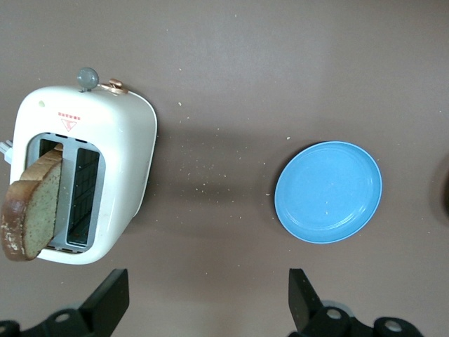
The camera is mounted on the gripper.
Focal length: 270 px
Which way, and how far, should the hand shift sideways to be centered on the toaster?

12.8 centimeters left

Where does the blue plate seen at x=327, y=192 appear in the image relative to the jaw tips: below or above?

Above

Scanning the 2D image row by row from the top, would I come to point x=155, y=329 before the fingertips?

No

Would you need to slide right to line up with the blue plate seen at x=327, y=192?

Yes

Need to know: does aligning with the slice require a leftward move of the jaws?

Yes

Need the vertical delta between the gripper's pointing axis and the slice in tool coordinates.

1.6 centimeters up

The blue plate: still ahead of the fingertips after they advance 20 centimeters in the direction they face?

Yes

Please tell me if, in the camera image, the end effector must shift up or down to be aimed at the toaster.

Up

